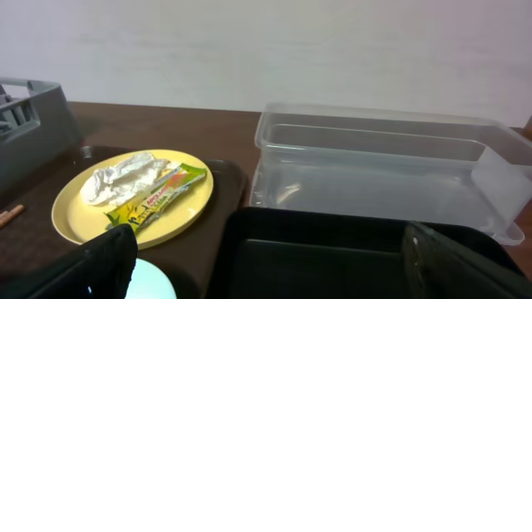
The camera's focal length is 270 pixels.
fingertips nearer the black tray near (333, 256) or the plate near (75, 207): black tray
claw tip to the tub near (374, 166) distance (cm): 32.7
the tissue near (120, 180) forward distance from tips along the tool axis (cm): 22.8
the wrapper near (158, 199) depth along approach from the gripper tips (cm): 19.9
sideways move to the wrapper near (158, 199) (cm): 12.9 to the left
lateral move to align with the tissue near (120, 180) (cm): 18.7 to the left
